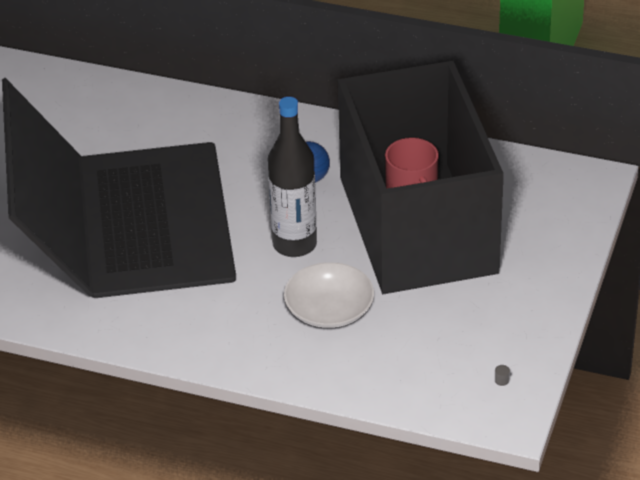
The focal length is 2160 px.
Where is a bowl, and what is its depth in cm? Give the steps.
Pixel: (329, 294)
Endpoints: (284, 295), (373, 295)
Size in pixels = 373 − 284 = 89 px
Actual size ≈ 14.5 cm
Depth = focal length × actual size ÷ size in pixels = 2160 × 14.5 ÷ 89 = 351.9 cm
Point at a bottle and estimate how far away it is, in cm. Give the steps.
Pixel: (292, 187)
Endpoints: (269, 177), (314, 176)
Size in pixels = √((314 − 269)² + (177 − 176)²) = 45 px
Actual size ≈ 7.3 cm
Depth = focal length × actual size ÷ size in pixels = 2160 × 7.3 ÷ 45 = 350.4 cm
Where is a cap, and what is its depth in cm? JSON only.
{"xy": [502, 375], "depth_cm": 336.0}
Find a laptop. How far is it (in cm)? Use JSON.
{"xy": [117, 208], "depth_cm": 369.0}
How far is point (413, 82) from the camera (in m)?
3.630
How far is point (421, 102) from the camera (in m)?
3.663
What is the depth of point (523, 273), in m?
3.564
